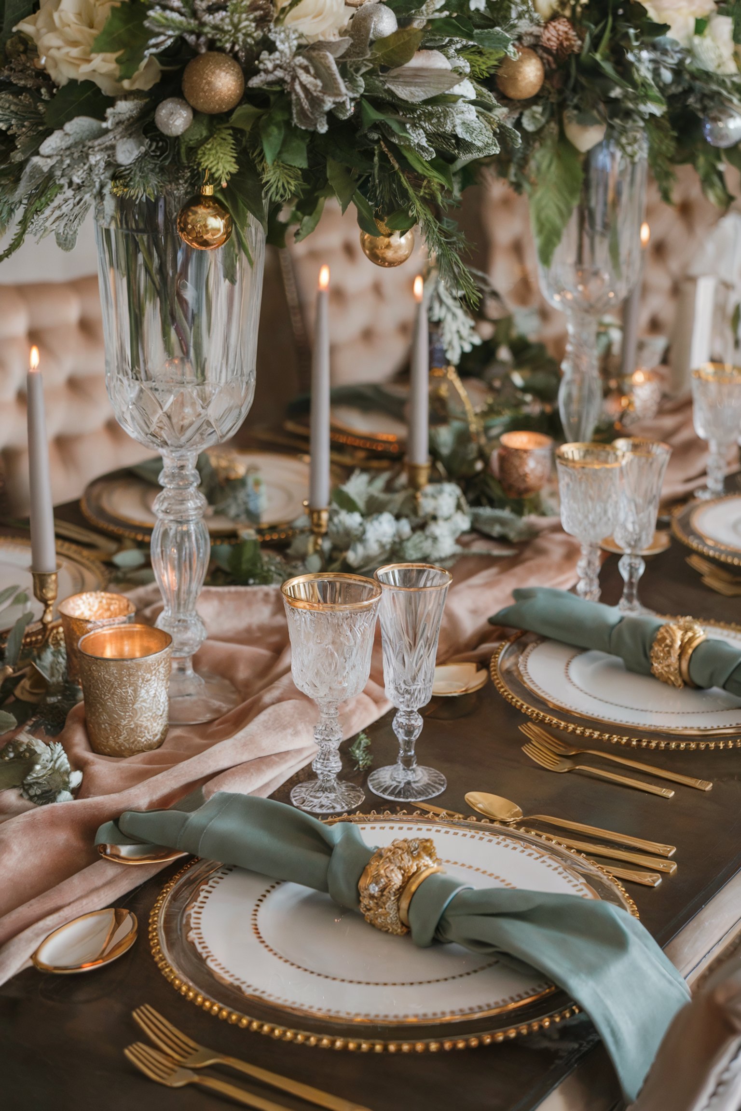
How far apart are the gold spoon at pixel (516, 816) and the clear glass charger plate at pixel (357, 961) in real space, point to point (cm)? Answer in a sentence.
Measured in 3D, the distance from the gold spoon at pixel (516, 816) to the clear glass charger plate at pixel (357, 961) is 23 centimetres.
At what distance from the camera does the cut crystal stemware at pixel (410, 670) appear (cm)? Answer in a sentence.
In camera coordinates, the cut crystal stemware at pixel (410, 670) has a depth of 135 centimetres.
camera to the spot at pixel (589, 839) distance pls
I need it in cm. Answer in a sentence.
In this image, the depth of the spot at pixel (589, 839) is roughly 131 centimetres.
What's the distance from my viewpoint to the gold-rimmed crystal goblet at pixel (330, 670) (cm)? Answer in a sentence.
From the lens, the gold-rimmed crystal goblet at pixel (330, 670) is about 132 centimetres away.
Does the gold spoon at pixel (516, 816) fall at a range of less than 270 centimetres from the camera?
yes
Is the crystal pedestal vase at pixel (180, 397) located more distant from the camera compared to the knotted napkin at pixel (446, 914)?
yes
